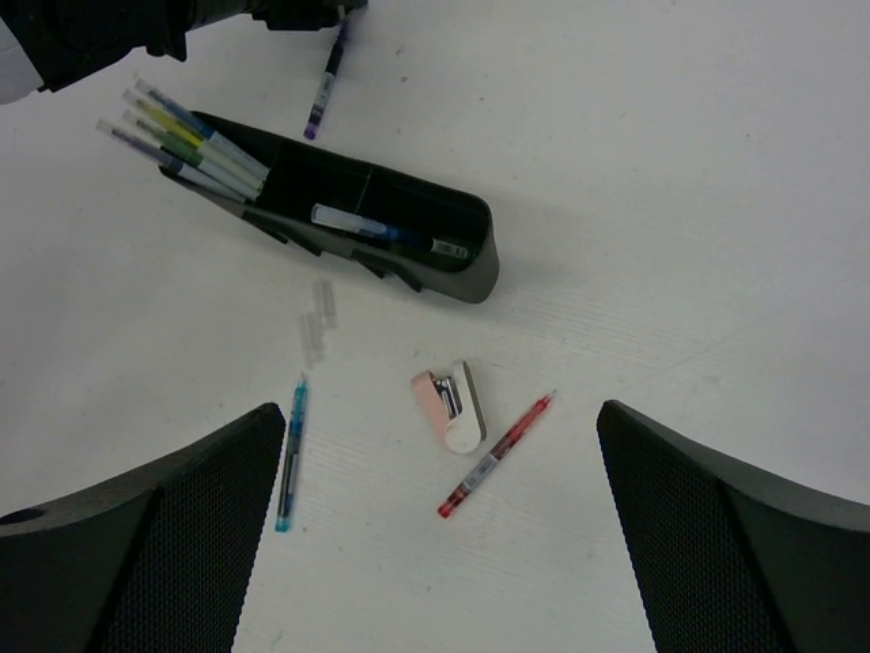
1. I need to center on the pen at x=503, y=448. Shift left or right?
Right
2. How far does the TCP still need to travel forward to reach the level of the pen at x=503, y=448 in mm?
102 millimetres
